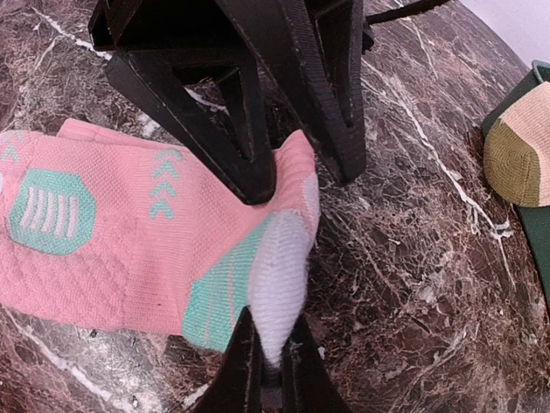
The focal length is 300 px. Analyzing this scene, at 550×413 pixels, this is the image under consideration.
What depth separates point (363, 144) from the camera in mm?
91

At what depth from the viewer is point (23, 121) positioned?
146 millimetres

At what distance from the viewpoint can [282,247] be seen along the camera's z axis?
0.080m

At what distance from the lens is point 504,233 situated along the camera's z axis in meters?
0.192

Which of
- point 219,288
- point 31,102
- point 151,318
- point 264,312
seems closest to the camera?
point 264,312

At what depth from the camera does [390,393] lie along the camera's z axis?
13.7 centimetres

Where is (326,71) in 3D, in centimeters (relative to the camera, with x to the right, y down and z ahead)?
(1.7, -4.5, 9.2)

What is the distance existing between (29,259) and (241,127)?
0.117m

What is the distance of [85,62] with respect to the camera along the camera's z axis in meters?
0.170

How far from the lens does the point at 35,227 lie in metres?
0.110

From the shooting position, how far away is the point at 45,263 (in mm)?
108

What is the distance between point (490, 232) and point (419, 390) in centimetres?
12.8

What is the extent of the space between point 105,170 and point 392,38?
0.269 meters

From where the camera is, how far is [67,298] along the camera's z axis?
0.107 meters

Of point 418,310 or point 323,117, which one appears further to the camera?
point 418,310

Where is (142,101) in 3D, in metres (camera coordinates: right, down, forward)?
(-0.048, -0.038, 0.097)

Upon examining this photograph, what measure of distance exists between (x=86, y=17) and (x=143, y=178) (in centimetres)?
18.6

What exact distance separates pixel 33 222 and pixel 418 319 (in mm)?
212

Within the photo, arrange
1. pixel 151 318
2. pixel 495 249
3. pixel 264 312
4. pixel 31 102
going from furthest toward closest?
pixel 495 249 → pixel 31 102 → pixel 151 318 → pixel 264 312

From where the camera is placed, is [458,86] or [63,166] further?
[458,86]

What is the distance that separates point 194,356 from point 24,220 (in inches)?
4.18

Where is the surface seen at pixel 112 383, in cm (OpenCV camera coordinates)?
(-7.8, 8.6, 11.3)

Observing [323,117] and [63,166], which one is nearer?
[323,117]
